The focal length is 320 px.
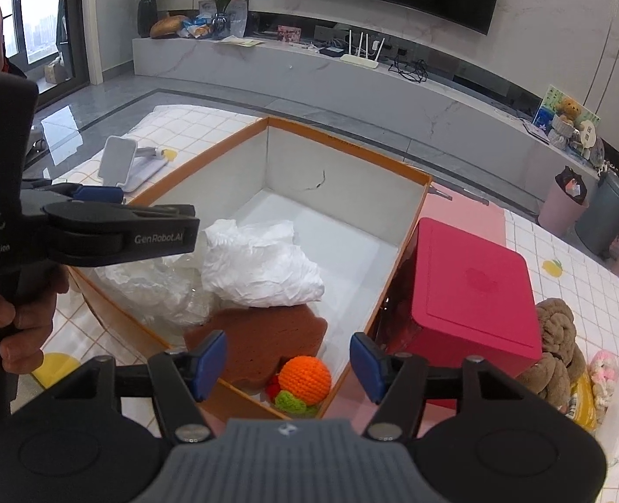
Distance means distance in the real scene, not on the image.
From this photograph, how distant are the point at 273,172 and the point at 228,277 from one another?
0.732ft

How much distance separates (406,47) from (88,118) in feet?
6.059

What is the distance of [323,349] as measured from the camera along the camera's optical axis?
304 mm

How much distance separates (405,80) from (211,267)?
5.144ft

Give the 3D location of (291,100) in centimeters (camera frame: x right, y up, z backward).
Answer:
(-9.6, 86.5, -173.6)

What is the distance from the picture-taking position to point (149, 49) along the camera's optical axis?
5.841 feet

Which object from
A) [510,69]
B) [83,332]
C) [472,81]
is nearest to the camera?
[83,332]

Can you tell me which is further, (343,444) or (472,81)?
(472,81)

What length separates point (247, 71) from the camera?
170.1 cm

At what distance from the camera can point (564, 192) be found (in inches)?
42.89

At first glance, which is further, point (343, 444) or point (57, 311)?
point (57, 311)

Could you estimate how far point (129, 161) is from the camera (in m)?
0.401

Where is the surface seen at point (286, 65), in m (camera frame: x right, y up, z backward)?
(-0.114, 1.026, -1.597)

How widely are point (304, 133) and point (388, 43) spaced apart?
1.583m

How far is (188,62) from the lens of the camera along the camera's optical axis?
1.770 metres

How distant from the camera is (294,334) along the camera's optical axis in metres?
0.276

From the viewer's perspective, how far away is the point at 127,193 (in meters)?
0.422

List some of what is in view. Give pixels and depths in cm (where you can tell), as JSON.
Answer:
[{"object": "red box", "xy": [470, 289], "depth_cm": 22.5}, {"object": "brown plush", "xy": [557, 351], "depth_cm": 26.7}, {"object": "clear plastic bag", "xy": [155, 285]}, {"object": "orange-rimmed white box", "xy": [341, 141], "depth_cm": 36.1}, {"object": "orange crochet ball", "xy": [306, 375], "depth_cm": 22.9}]
